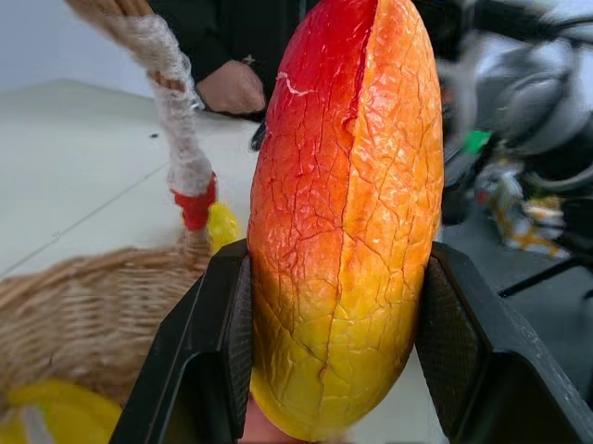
point (84, 413) z-depth: 188mm
depth of point (82, 352): 228mm
sensor-to-point (94, 225) distance: 393mm
camera depth of point (387, 253): 69mm
point (195, 367) depth from viewpoint: 60mm
point (114, 411) range from camera: 196mm
point (460, 293) to point (114, 411) dist: 203mm
